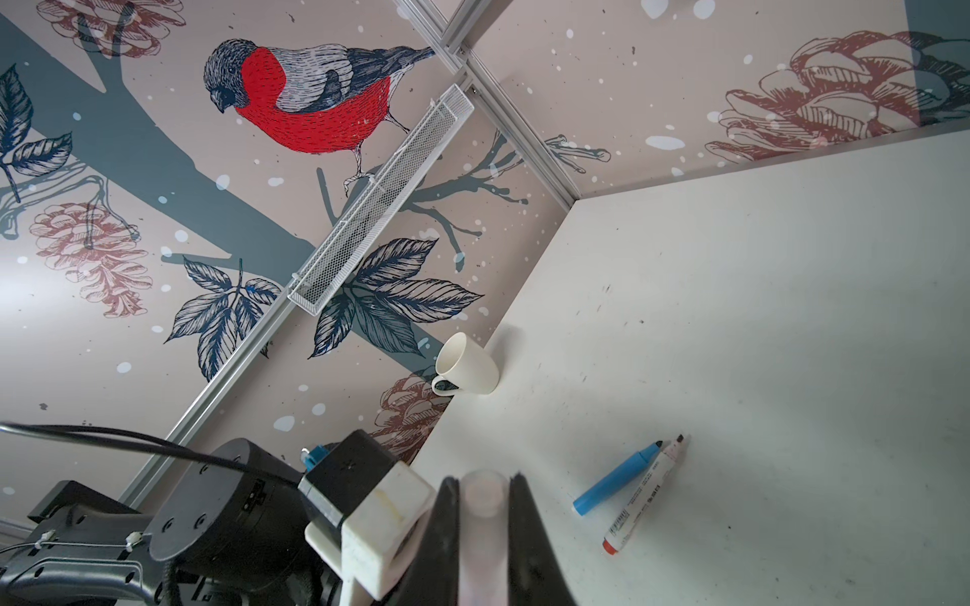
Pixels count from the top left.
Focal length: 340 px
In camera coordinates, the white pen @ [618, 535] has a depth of 33.7 cm.
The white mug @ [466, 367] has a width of 10.8 cm.
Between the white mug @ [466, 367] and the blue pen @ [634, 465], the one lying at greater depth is the white mug.
